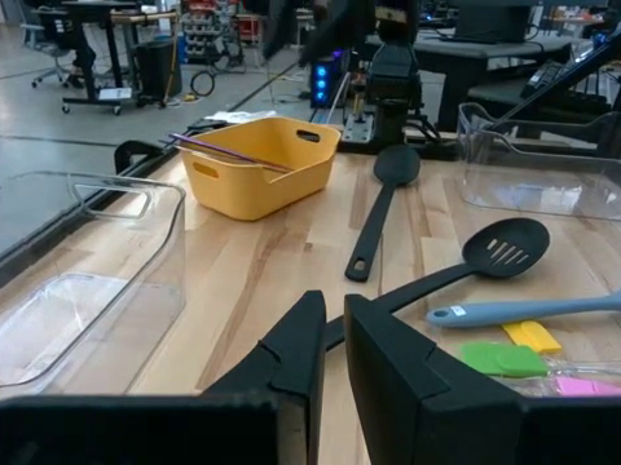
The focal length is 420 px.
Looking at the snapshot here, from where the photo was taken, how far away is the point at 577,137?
693mm

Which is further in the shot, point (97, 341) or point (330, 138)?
point (330, 138)

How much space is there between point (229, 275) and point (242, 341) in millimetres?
93

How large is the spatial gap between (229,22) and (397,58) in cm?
414.2

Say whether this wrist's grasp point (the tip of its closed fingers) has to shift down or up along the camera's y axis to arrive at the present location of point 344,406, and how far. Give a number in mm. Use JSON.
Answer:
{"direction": "down", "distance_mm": 105}

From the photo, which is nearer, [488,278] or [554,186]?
[488,278]

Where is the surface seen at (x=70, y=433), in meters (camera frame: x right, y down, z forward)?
(-0.021, 0.017, 0.035)

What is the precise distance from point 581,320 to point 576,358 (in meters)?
0.062

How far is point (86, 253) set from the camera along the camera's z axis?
0.444 meters

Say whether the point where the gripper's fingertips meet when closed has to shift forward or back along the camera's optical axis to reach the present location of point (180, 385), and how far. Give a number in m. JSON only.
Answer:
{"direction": "forward", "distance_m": 0.202}

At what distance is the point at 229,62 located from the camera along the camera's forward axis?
4402 mm

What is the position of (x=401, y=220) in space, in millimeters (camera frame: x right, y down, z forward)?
(120, -16, 560)

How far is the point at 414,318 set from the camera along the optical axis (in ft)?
1.275

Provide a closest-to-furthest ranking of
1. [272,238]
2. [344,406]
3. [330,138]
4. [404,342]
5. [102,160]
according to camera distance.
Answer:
[404,342], [344,406], [272,238], [330,138], [102,160]

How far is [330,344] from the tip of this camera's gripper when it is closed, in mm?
242

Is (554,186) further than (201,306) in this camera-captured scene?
Yes

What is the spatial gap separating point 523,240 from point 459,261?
70 millimetres

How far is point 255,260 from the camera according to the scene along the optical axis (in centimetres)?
45.7

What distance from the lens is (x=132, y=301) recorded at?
384 millimetres

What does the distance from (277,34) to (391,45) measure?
13.93 inches

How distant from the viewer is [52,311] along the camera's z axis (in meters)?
0.371

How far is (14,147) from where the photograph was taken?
9.184 feet

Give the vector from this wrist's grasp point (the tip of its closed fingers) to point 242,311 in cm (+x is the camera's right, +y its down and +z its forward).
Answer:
(-6.8, 5.2, 26.8)

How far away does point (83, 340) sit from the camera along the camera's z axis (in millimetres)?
345

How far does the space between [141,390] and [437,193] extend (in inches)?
19.19

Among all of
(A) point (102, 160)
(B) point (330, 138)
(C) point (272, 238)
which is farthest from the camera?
(A) point (102, 160)

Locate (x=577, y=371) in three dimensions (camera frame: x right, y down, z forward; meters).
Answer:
(0.206, 0.107, 0.326)
